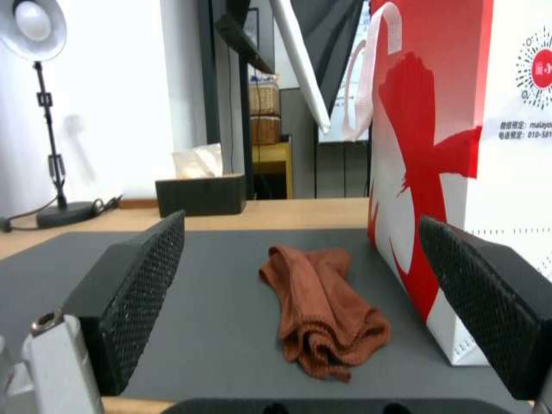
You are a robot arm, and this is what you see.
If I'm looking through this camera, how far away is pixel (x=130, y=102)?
About 92.0 cm.

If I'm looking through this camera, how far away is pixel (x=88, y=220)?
About 79.8 cm.

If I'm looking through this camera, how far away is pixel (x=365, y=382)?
About 24.9 cm.

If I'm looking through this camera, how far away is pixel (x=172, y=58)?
About 92.7 cm.

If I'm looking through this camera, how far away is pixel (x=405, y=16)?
About 32.2 cm.

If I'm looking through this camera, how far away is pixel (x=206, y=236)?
About 61.1 cm.

